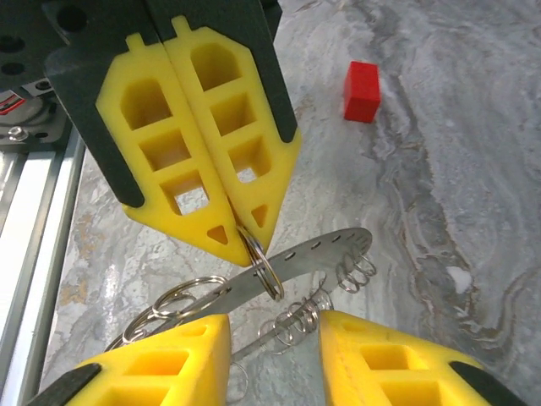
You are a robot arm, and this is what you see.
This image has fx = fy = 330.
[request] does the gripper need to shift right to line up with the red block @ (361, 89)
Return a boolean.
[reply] true
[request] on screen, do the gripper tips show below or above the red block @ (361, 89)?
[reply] below
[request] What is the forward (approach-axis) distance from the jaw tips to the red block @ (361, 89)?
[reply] 26.9 cm
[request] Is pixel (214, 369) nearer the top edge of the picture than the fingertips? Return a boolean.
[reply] false
